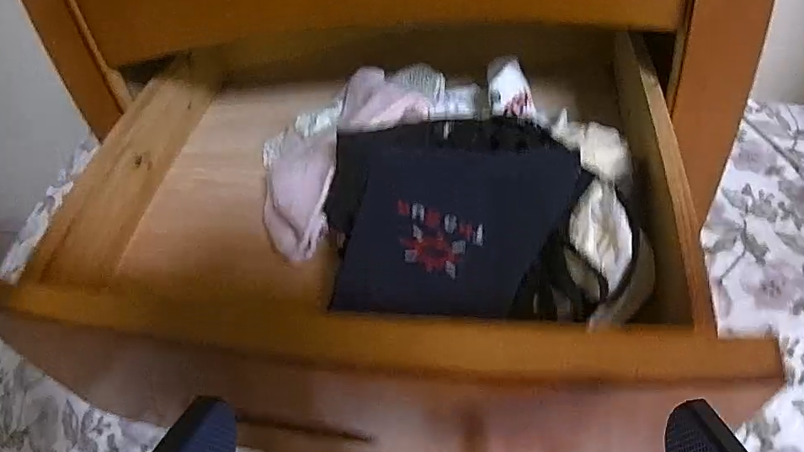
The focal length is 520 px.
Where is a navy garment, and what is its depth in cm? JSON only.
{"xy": [448, 226], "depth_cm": 22.8}
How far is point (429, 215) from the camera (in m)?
0.228
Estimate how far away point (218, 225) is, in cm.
32.1
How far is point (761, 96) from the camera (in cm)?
61.5
